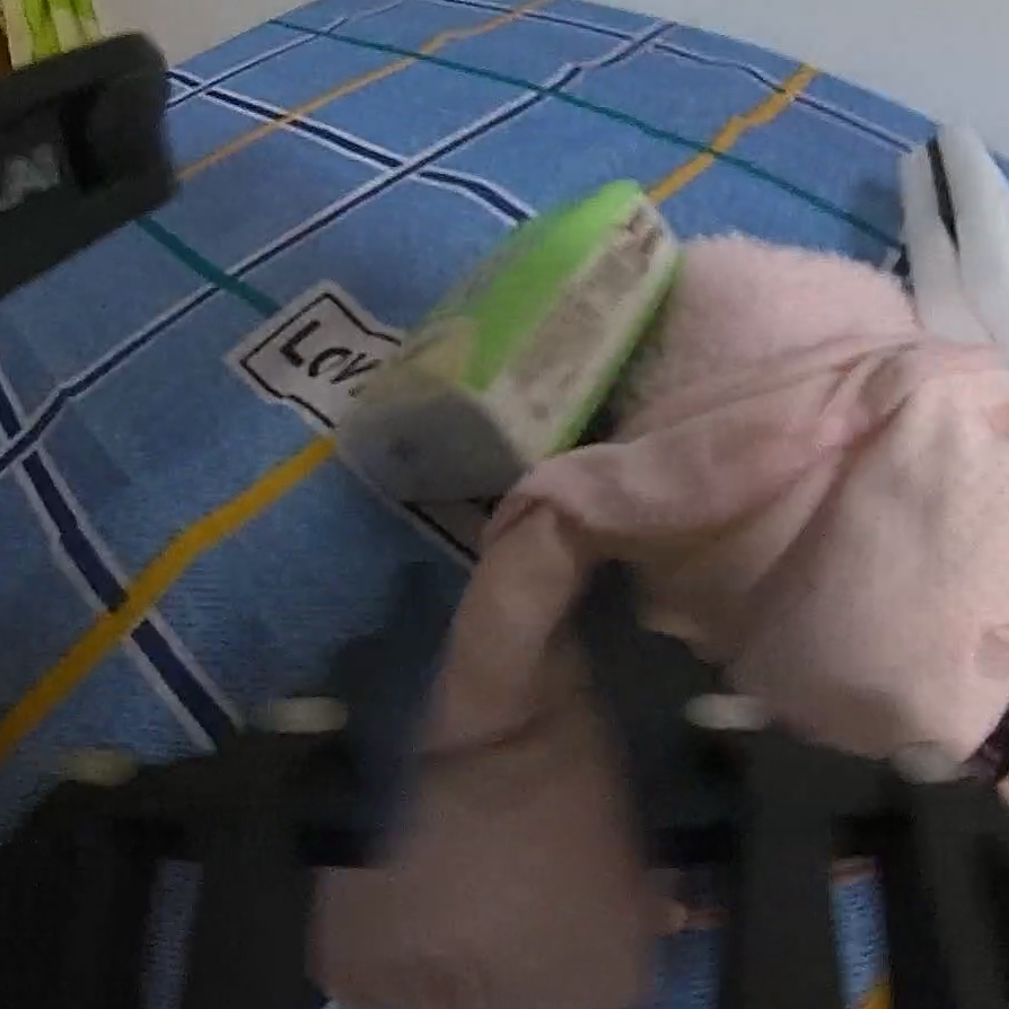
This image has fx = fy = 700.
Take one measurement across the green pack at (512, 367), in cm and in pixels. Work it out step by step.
Physical span ~ 6.9 cm
Endpoints: (386, 494), (662, 218)
Span in pixels = sqrt((662 - 386)**2 + (494 - 218)**2) = 390 px
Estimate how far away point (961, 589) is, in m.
0.075
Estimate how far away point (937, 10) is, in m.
0.211
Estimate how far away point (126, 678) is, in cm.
10.2
